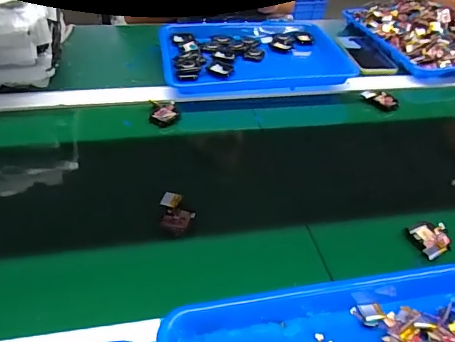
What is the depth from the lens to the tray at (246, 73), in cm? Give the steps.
Opposite edges: (162, 69), (353, 62)
True span across the view ≈ 35.5 cm
Apparent span = √((353 - 162)² + (69 - 62)²) = 191 px
Focal length ≈ 430 px
Depth = focal length · true span / apparent span = 430 · 35.5 / 191 = 79.9 cm
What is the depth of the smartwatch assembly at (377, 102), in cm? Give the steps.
Opposite edges: (363, 91), (396, 110)
True span across the view ≈ 6.5 cm
Apparent span = √((396 - 363)² + (110 - 91)²) = 38 px
Depth = focal length · true span / apparent span = 430 · 6.5 / 38 = 73.6 cm
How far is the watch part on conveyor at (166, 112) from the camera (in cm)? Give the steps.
Opposite edges: (148, 116), (180, 116)
True span across the view ≈ 5.0 cm
Apparent span = 180 - 148 = 32 px
Depth = focal length · true span / apparent span = 430 · 5.0 / 32 = 67.2 cm
